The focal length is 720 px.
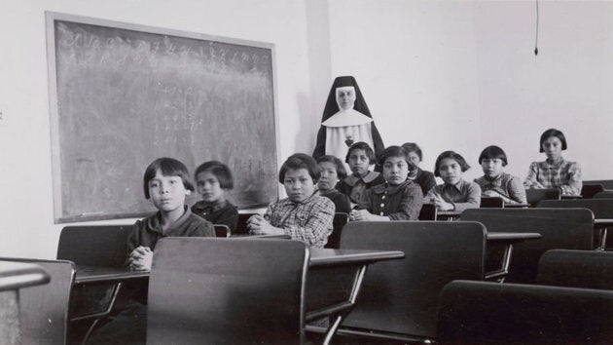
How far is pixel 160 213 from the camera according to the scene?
9.50 ft

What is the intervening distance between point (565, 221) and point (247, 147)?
3.47 metres

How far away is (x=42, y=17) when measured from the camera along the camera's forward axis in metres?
4.34

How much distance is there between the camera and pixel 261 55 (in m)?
5.79

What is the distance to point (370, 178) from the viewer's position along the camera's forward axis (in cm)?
570

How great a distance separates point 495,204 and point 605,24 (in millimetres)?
3656

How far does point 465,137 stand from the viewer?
26.4ft

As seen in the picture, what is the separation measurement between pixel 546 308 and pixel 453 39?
724 centimetres

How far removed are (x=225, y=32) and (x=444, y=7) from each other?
3.22m

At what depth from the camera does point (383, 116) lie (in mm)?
6820

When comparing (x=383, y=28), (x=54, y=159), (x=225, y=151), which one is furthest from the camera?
(x=383, y=28)

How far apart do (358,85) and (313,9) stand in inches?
30.7

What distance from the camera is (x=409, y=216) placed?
4160 mm

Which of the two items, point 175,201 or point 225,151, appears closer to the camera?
point 175,201

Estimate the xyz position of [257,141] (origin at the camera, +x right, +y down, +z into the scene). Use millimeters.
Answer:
(-392, -244, 5711)

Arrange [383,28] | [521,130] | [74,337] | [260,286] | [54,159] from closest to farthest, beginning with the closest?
[260,286] → [74,337] → [54,159] → [383,28] → [521,130]

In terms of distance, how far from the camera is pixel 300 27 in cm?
622

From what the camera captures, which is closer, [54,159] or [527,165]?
[54,159]

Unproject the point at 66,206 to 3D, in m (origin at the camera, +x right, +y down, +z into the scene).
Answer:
(-1.46, 0.20, 4.36)

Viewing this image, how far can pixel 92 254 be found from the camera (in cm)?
280

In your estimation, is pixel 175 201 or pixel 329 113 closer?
pixel 175 201

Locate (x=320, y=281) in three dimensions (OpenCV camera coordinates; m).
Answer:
(0.04, 0.29, 1.92)

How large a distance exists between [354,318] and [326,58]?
4.39 meters
